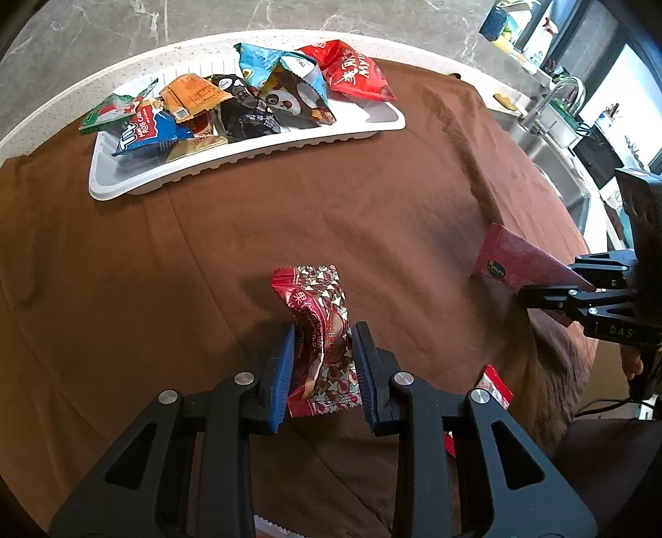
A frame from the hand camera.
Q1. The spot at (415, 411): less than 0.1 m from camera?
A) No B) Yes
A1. B

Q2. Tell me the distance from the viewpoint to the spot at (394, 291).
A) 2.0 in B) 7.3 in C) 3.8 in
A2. B

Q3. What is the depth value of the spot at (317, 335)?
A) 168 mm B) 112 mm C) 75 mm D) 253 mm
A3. B

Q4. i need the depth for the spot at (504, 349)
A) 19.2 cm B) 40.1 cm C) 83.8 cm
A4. A

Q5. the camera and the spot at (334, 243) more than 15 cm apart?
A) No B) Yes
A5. B

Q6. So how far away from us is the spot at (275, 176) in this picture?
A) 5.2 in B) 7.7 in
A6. B

